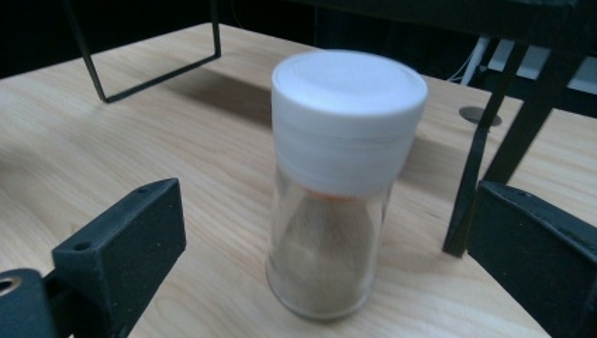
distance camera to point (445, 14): 11.5 cm
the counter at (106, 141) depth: 27.0 cm
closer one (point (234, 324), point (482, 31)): point (482, 31)
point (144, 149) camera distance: 26.4 cm
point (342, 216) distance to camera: 13.2 cm
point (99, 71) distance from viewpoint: 37.5 cm
